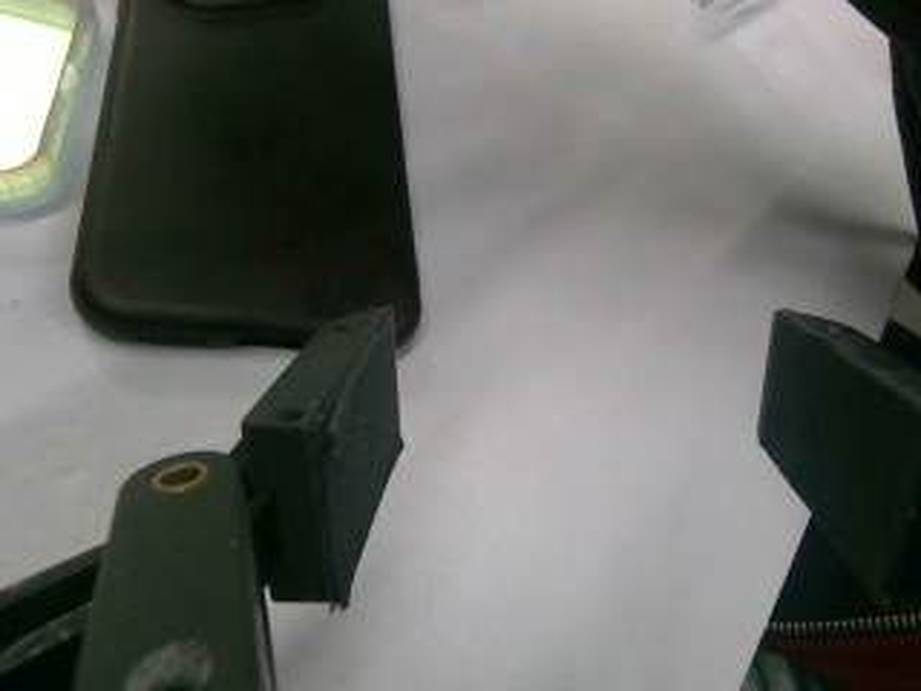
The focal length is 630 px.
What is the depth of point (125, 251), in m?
0.138
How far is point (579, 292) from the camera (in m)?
0.206
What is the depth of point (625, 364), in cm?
20.0
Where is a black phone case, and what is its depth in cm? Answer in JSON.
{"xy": [246, 237], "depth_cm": 15.1}
